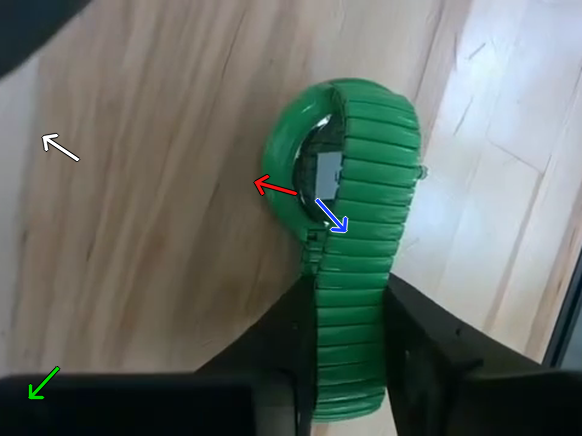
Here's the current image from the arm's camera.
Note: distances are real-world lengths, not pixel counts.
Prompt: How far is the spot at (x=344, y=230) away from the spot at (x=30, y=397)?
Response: approximately 6.2 cm

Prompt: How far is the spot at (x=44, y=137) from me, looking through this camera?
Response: approximately 8.0 cm

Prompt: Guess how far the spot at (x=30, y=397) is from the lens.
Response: approximately 3.5 cm

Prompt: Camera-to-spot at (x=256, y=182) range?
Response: approximately 10.3 cm

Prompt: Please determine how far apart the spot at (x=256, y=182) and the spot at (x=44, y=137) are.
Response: approximately 4.7 cm

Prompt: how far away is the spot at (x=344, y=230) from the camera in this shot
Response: approximately 8.5 cm

